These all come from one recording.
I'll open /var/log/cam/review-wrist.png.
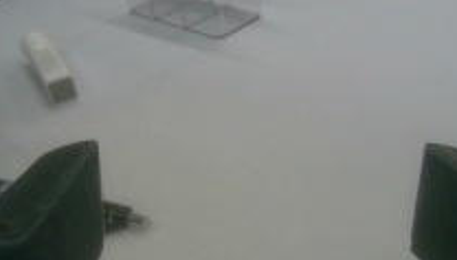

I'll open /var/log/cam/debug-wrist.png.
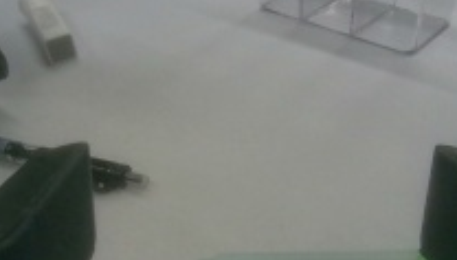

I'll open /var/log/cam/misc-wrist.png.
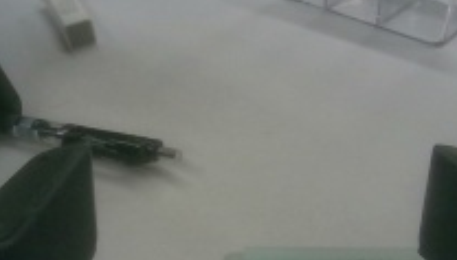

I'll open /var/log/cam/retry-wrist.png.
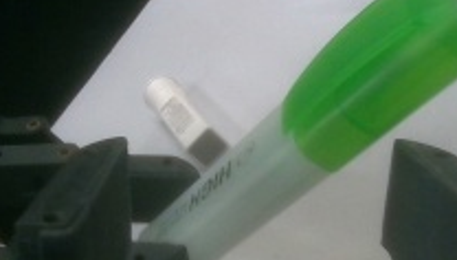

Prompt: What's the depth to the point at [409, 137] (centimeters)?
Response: roughly 19.6 cm

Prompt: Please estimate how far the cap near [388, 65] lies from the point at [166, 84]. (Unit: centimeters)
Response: roughly 23.9 cm

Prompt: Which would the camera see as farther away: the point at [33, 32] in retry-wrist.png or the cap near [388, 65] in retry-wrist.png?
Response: the point at [33, 32] in retry-wrist.png

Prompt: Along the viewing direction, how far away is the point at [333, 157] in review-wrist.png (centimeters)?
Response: roughly 26.7 cm

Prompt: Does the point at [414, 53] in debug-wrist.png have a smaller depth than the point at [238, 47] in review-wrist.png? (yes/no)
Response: yes

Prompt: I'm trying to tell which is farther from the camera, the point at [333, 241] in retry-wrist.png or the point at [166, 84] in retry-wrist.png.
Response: the point at [166, 84] in retry-wrist.png

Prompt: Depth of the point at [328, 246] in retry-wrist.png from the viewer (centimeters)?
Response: roughly 18.9 cm

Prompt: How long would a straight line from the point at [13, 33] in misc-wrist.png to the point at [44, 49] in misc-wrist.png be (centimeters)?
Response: roughly 4.1 cm

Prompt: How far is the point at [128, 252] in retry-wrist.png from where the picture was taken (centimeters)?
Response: roughly 12.3 cm

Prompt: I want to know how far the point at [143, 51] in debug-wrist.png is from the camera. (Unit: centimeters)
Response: roughly 33.4 cm

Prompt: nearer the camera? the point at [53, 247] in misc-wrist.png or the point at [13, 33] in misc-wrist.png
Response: the point at [53, 247] in misc-wrist.png

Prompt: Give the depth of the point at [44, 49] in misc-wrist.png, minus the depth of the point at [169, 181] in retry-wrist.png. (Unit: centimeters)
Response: 18.3 cm

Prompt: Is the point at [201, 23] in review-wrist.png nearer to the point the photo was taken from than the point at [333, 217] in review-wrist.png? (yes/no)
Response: no

